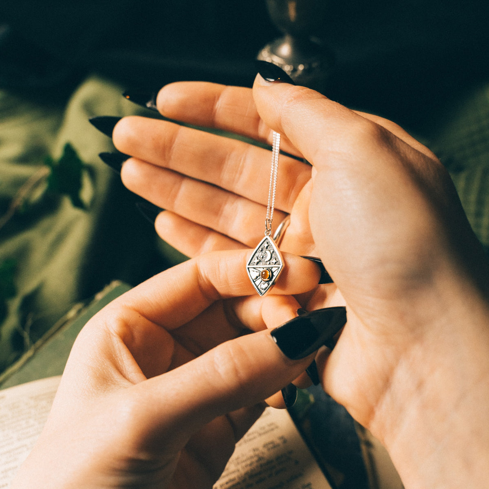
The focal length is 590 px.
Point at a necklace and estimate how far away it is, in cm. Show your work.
Location: (267, 247)
Endpoints: (262, 294), (277, 132)
Size in pixels = sqrt((277 - 262)**2 + (294 - 132)**2) = 163 px
Actual size ~ 4.6 cm
Distance = focal length * actual size / size in pixels = 590 * 4.6 / 163 = 16.7 cm
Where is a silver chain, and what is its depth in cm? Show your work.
Location: (273, 183)
Endpoints: (268, 235), (278, 133)
Size in pixels = sqrt((278 - 268)**2 + (235 - 133)**2) = 102 px
Actual size ~ 3.5 cm
Distance = focal length * actual size / size in pixels = 590 * 3.5 / 102 = 20.2 cm
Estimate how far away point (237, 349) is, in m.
0.142
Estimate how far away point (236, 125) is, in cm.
20.9
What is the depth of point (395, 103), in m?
0.269
